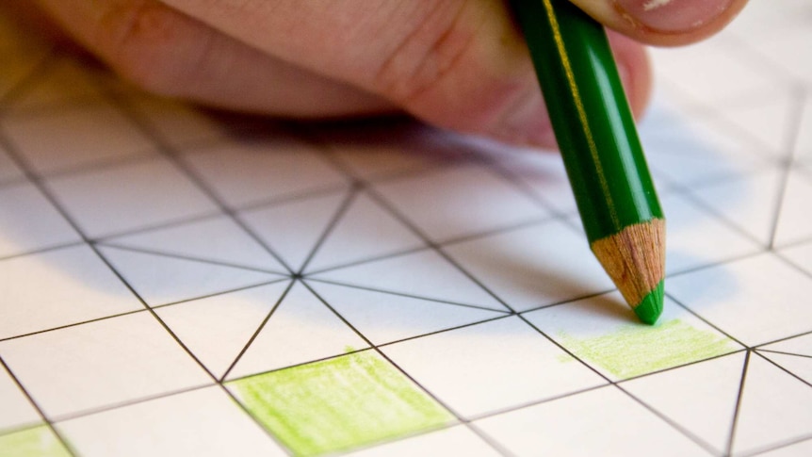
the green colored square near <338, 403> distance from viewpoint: 5 in
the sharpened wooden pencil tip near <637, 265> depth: 6 in
